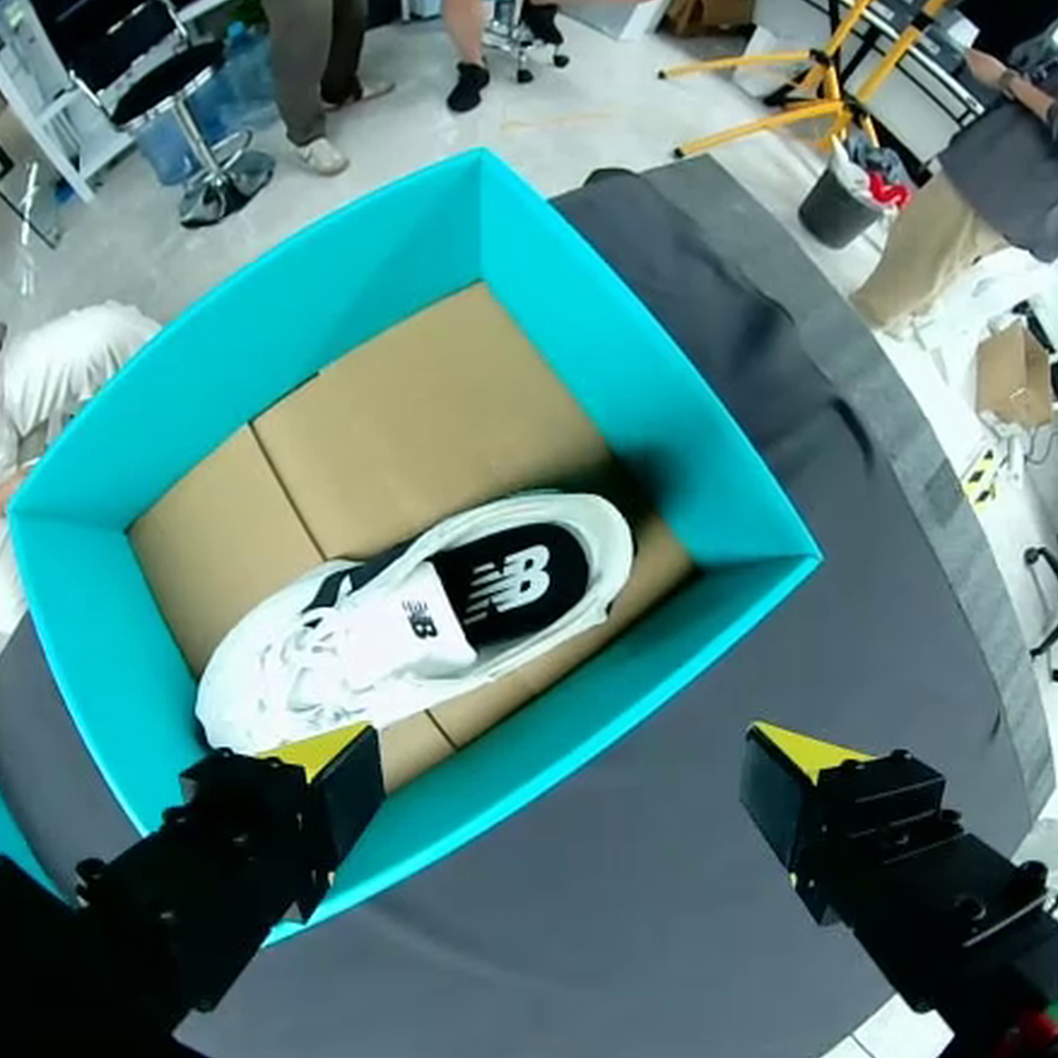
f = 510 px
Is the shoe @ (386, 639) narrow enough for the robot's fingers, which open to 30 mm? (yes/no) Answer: no
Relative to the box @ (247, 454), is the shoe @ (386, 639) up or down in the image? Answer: down
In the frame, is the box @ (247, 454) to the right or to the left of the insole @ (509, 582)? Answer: left
